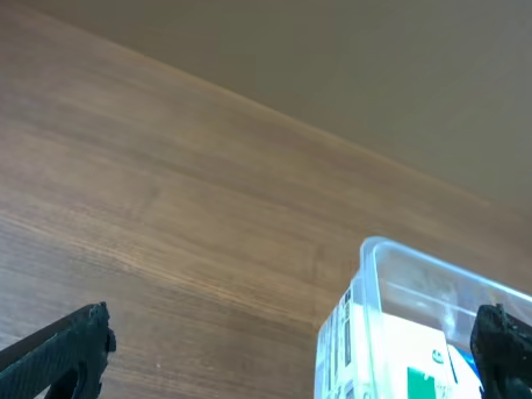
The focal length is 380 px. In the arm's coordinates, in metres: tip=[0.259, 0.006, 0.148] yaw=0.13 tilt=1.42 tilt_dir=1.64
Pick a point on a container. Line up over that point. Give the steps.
Container: pixel (410, 289)
Spot straight below the gripper: below the picture
Gap right in the picture ≈ 0.140 m
Gap up in the picture ≈ 0.134 m
Picture right, in the arm's axes = (cos(yaw), sin(yaw)) = (cos(0.13), sin(0.13)) = (0.992, 0.130)
Picture up, in the arm's axes = (-sin(yaw), cos(yaw)) = (-0.130, 0.992)
Move = gap right × picture right + gap up × picture up = 0.140 × (0.992, 0.130) + 0.134 × (-0.130, 0.992) = (0.121, 0.151) m
Target = tip + move = (0.259, 0.006) + (0.121, 0.151) = (0.380, 0.157) m
Distance to move = √(0.121² + 0.151²) = 0.193 m
Lined up before moving (within 0.02 m)? 0.193 ≥ 0.02, so no
